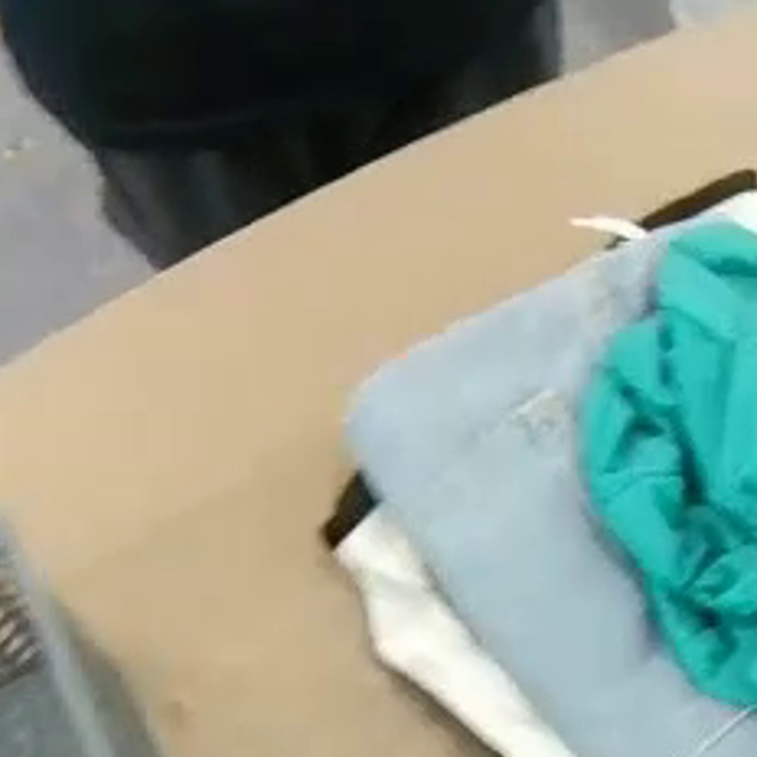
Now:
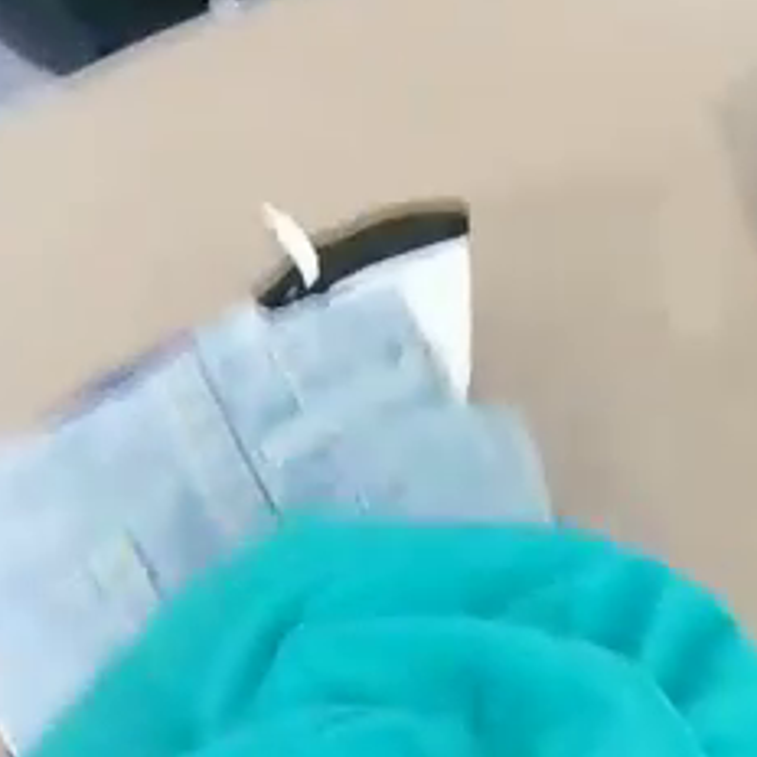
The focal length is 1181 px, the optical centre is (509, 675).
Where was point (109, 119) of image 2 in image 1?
[415, 177]
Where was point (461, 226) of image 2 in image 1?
[751, 180]
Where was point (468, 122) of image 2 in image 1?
[704, 162]
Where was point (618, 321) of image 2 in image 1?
out of view
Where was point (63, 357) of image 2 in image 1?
[407, 352]
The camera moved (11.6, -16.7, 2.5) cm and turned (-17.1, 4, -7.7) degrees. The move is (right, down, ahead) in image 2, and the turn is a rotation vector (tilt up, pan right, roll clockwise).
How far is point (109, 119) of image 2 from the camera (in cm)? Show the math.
In image 1: (415, 177)
Lens distortion: too large to triangulate
Estimated depth: about 39.5 cm
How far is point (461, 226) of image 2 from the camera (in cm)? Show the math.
In image 1: (751, 180)
Lens distortion: too large to triangulate
Estimated depth: about 34.1 cm
